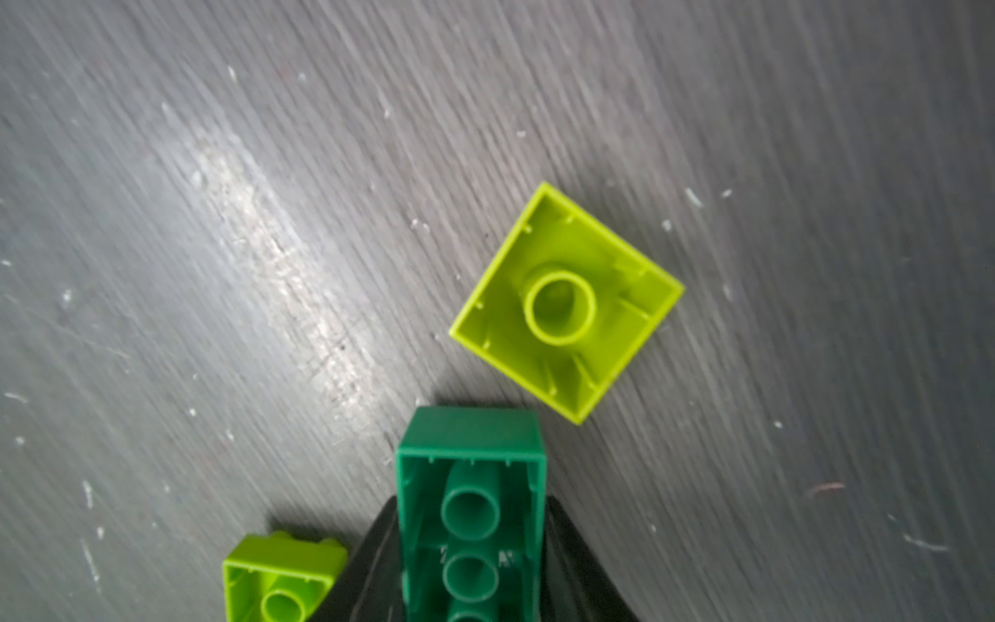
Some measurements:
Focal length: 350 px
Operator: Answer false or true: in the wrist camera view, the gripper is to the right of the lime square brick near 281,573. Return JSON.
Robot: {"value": "true"}
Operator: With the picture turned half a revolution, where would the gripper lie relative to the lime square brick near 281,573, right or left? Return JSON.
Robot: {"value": "left"}
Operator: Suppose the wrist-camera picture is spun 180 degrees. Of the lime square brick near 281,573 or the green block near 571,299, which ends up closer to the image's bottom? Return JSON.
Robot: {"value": "the green block"}
